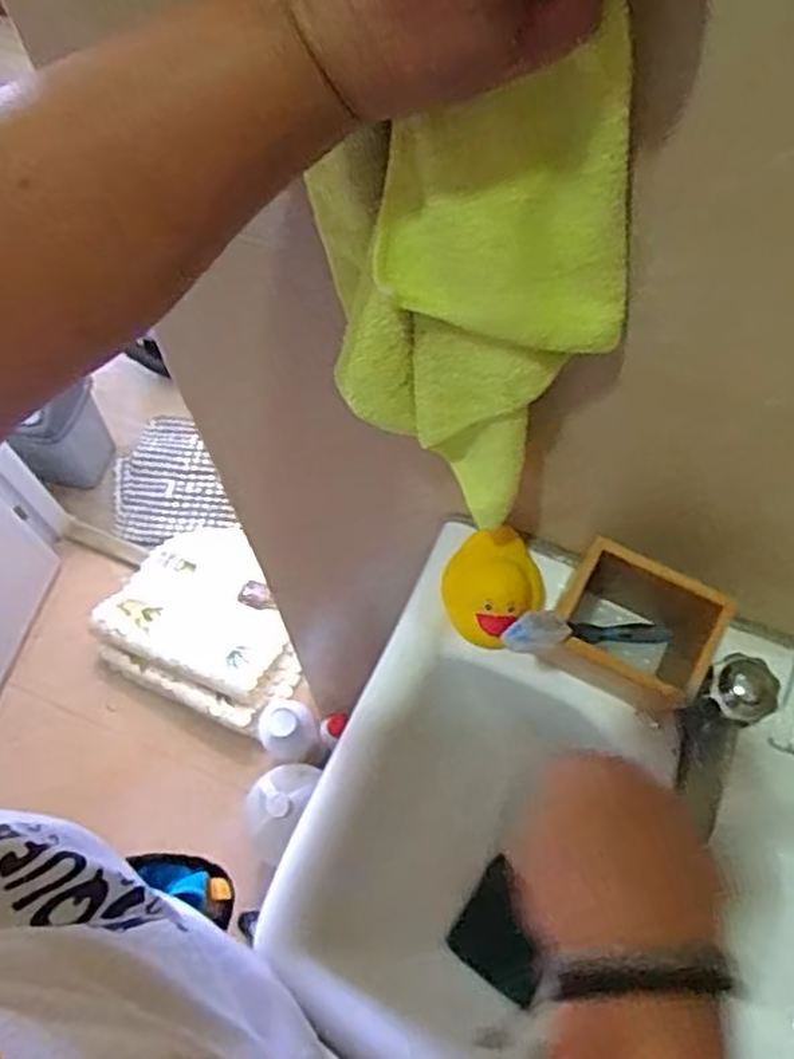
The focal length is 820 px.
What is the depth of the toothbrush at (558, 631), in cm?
50.0
